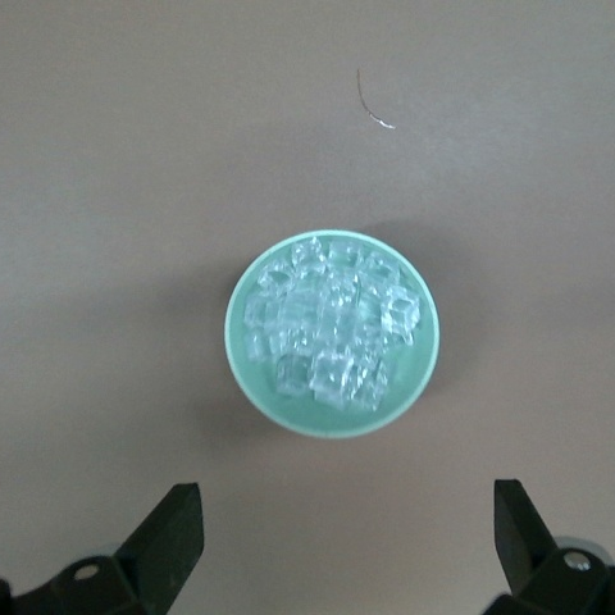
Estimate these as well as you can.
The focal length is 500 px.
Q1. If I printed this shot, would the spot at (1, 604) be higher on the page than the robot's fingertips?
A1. No.

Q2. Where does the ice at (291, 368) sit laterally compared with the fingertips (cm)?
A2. From here, 5 cm left.

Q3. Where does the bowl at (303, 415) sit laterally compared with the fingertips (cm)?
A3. From here, 4 cm left.

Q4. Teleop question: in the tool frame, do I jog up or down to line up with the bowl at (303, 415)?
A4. Move the gripper down.

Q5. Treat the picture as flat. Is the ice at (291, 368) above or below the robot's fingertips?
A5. The ice at (291, 368) appears above the robot's fingertips in the picture.

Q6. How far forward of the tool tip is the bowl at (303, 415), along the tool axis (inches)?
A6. Looks like 7 in.

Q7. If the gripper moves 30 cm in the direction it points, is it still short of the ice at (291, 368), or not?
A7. no

